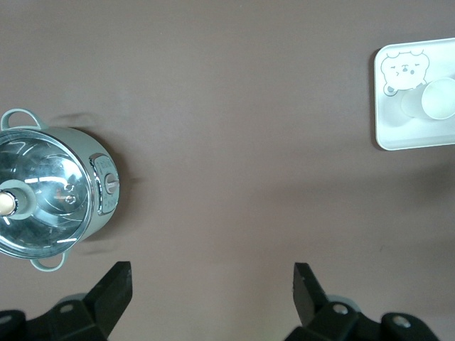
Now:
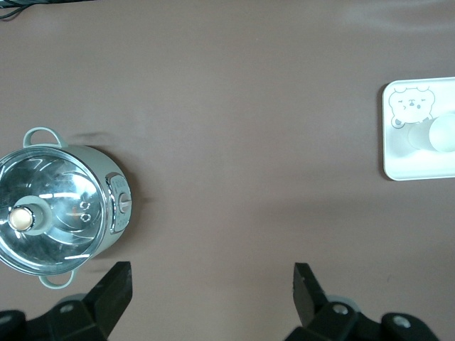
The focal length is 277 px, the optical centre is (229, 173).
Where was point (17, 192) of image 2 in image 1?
[2, 177]
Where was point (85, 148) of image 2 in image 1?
[68, 129]
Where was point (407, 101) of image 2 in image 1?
[400, 66]
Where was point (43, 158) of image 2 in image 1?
[24, 141]
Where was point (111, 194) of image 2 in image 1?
[96, 175]
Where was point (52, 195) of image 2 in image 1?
[38, 179]
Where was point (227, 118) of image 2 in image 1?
[213, 92]
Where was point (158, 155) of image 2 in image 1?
[144, 134]
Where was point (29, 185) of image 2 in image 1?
[14, 170]
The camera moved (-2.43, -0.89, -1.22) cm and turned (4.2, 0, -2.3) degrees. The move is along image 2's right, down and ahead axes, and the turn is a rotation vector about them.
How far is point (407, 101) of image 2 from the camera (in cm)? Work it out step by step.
Same point in image 1: (400, 66)
Lens distortion: small
Without the rotation = (400, 66) rotated by (-4.2, 0, 2.3) degrees = (400, 95)
Shift in x = 400 - 407 = -7 px, too small to triangulate
Depth by eye ≈ 61.0 cm
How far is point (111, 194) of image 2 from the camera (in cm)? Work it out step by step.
Same point in image 1: (96, 175)
Lens distortion: small
Without the rotation = (96, 175) rotated by (-4.2, 0, 2.3) degrees = (95, 190)
Shift in x = 95 - 111 = -16 px
Pixels from centre = 95 - 229 = -134 px
Depth = (focal length * move right - pixels from centre * move ahead) / shift = (277 * (-2.43) - (-134) * (-1.22)) / (-16) = (-673.11 - 163.48) / (-16) = -836.59 / (-16) = 52.3 cm
